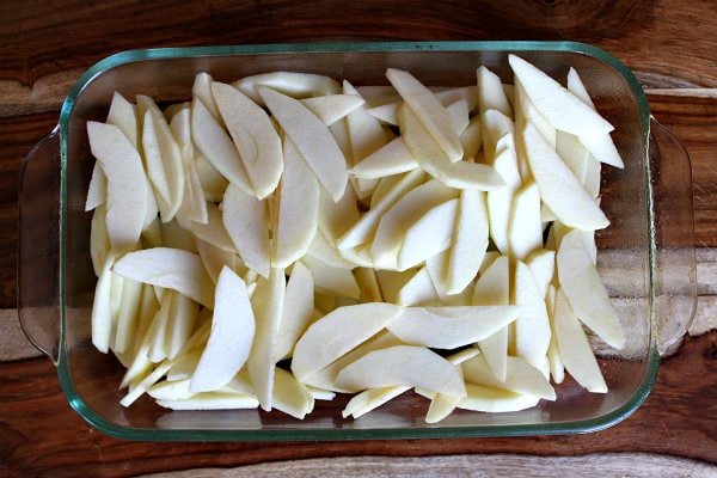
Do you know how wide the peeled apple slice at column 403, row 371 is? Use a full sentence. The estimated width of the peeled apple slice at column 403, row 371 is 23 mm.
Looking at this picture, how long is the glass baking dish at column 171, row 75? Use a full sentence. Judging from the image, the glass baking dish at column 171, row 75 is about 404 mm long.
Give an estimate of the overall length of the curved apple slice at column 451, row 324. Use a full sentence. The object referred to as the curved apple slice at column 451, row 324 is roughly 74 mm long.
